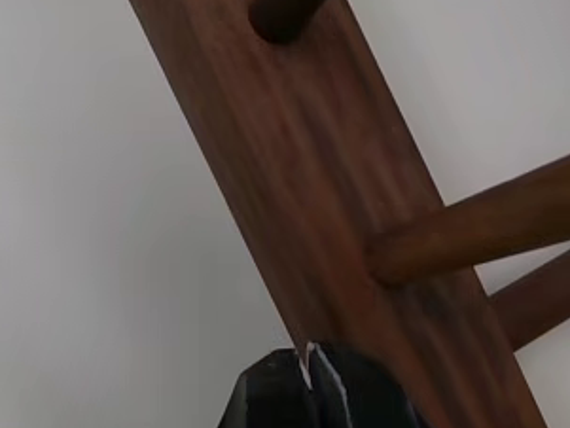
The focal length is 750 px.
How far apart are the spot at <21, 177> and the spot at <391, 330> in real space, point to point? I need it in millimetres. Number only. 77
distance from camera to the spot at <302, 396>? I need it in millimetres. Number only. 82
Estimate how far from the lens the spot at <21, 177> is. I need it in millimetres. Number only. 144
Estimate the distance from the camera to the spot at <381, 294>. I need it in millimetres. Number only. 117
